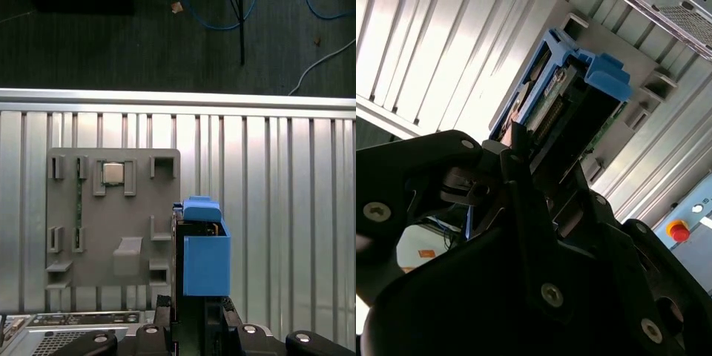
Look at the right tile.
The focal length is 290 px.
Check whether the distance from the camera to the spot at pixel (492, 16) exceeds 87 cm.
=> nope
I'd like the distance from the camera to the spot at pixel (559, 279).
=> 7.2 cm
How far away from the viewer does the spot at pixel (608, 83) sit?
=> 12.7 cm
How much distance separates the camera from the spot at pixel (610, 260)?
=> 8.7 cm
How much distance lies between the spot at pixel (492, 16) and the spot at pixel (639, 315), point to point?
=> 42.6 cm
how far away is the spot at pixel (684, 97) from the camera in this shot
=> 45.1 cm
